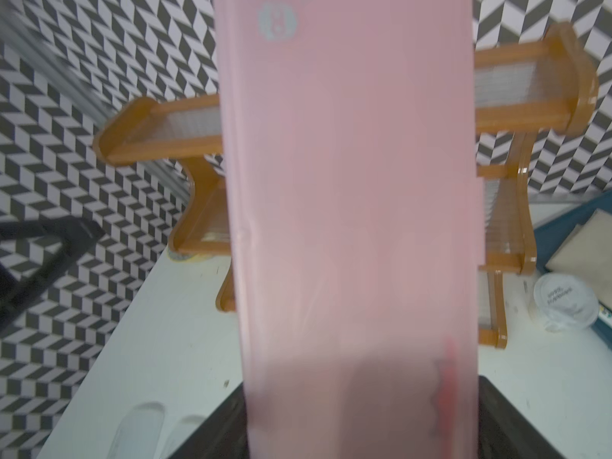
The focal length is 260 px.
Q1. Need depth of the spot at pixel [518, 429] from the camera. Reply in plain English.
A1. The spot at pixel [518, 429] sits about 5.6 cm away.

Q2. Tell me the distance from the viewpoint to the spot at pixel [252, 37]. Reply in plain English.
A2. About 7.9 cm.

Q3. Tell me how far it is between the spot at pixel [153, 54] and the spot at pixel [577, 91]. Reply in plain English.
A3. Looks like 58.6 cm.

